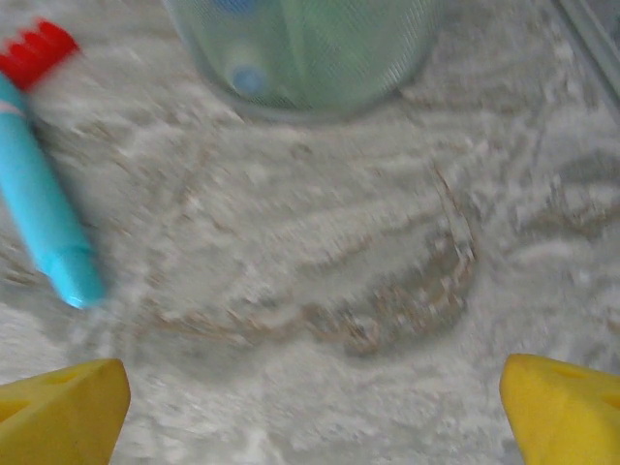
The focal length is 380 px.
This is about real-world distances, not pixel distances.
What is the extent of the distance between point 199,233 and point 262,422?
127mm

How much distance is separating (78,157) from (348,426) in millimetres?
276

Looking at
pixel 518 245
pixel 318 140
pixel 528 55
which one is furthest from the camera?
pixel 528 55

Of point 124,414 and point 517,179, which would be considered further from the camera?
point 517,179

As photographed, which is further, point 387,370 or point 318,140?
point 318,140

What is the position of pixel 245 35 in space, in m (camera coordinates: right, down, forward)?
(-0.041, -0.122, 0.232)

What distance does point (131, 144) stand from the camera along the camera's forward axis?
0.970 feet

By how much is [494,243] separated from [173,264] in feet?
0.69

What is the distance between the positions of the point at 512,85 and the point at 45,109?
1.262ft

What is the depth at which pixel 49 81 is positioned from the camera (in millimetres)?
331

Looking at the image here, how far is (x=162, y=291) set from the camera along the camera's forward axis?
0.24 m

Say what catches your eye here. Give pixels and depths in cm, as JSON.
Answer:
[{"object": "red cap", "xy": [37, 55], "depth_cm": 32.0}]

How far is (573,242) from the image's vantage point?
0.24 m

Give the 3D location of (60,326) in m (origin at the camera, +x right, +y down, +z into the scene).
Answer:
(-0.160, 0.060, 0.239)

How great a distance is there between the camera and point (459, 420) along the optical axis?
7.96 inches

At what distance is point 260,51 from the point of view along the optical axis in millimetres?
241

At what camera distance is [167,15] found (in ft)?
1.17

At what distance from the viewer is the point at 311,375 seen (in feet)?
0.71
